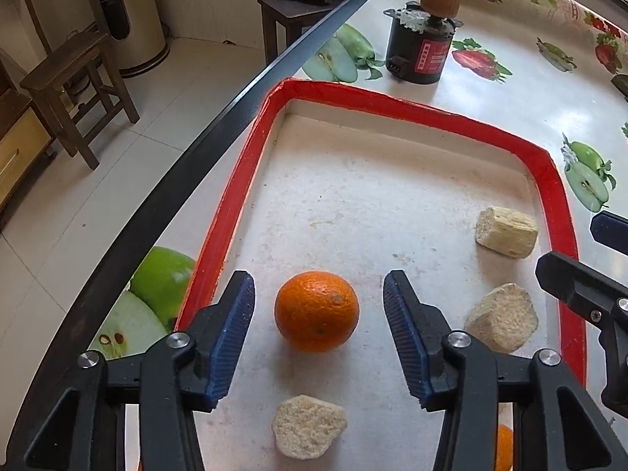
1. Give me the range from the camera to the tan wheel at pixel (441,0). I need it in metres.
Roughly 0.210 m.
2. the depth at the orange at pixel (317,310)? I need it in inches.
4.7 in, roughly.
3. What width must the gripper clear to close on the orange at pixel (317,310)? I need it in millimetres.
35 mm or so.
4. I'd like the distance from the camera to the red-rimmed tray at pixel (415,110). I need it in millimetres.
About 199 mm from the camera.
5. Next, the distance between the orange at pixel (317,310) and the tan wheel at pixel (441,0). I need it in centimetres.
Straight line: 24.4 cm.
